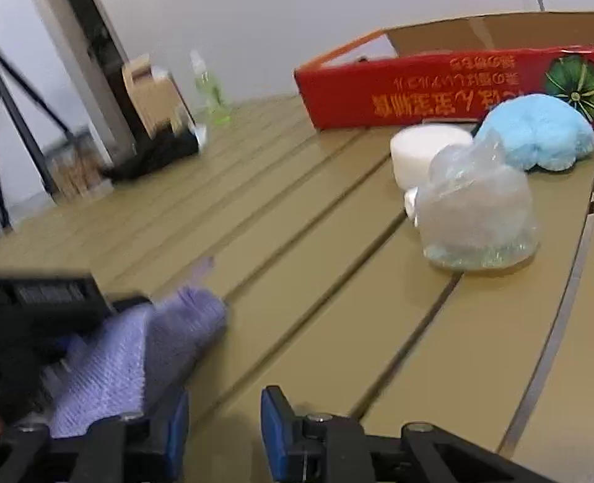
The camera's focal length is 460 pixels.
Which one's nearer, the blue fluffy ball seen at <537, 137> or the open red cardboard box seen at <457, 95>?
The blue fluffy ball.
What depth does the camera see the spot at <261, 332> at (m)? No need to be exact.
Approximately 0.23 m.
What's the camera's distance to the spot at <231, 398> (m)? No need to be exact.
Approximately 0.19 m.
